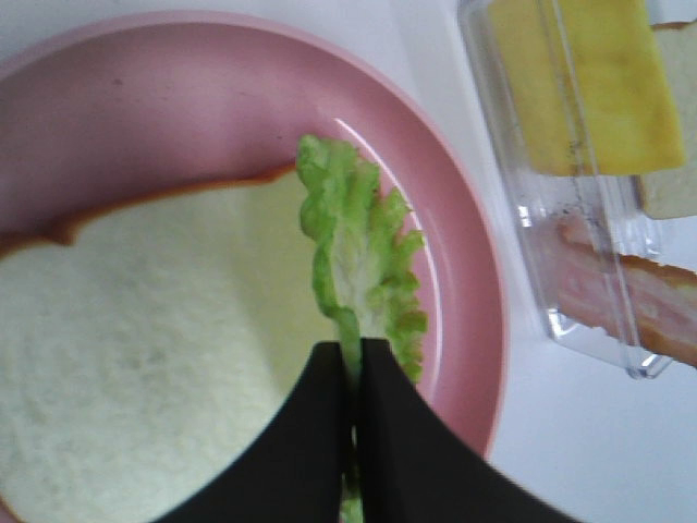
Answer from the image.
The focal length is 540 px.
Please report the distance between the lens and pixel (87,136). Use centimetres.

Approximately 15.7 centimetres.

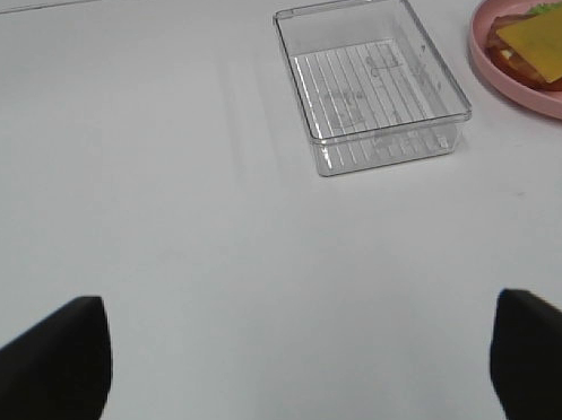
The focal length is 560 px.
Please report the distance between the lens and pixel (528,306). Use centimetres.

Approximately 10.7 centimetres.

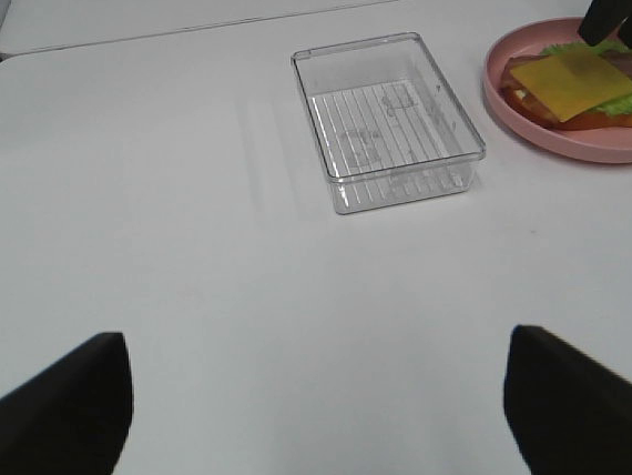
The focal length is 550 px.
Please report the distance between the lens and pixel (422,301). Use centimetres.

Approximately 41.4 centimetres.

